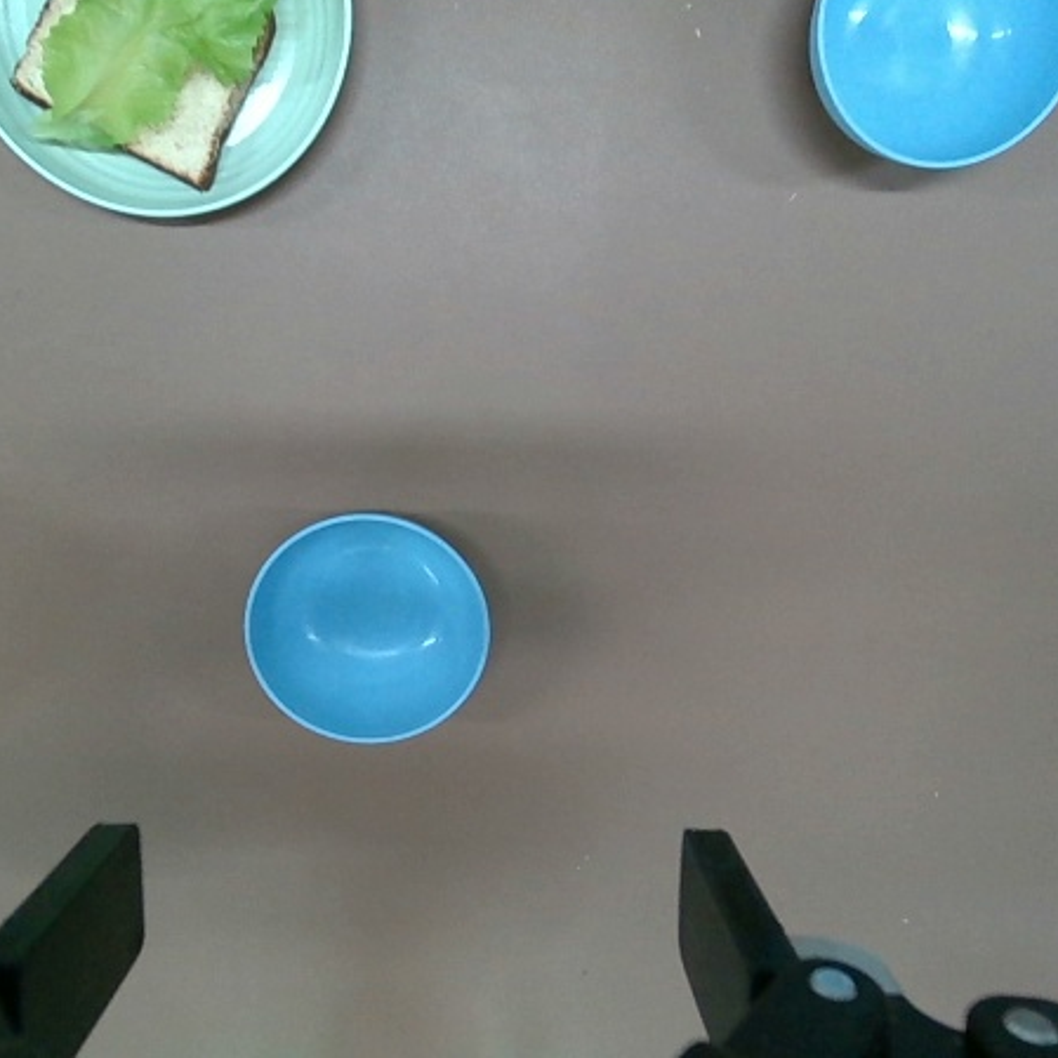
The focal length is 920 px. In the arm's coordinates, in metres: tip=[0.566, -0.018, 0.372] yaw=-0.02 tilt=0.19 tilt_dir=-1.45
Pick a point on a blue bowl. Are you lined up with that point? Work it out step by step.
Blue bowl: at (368, 635)
Spot straight below the gripper: (437, 432)
Gap right in the image ≈ -0.044 m
Gap up in the image ≈ -0.119 m
Image right, in the arm's axes = (cos(yaw), sin(yaw)) = (cos(-0.02), sin(-0.02)) = (1.000, -0.020)
Image up, in the arm's axes = (-sin(yaw), cos(yaw)) = (0.020, 1.000)
Move = gap right · image right + gap up · image up = -0.044 · (1.000, -0.020) + (-0.119) · (0.020, 1.000) = (-0.046, -0.118) m
New position = tip + move = (0.566, -0.018) + (-0.046, -0.118) = (0.520, -0.136) m
Distance to move = √((-0.046)² + (-0.118)²) = 0.127 m
Lined up (within 0.02 m)? 0.127 ≥ 0.02, so no
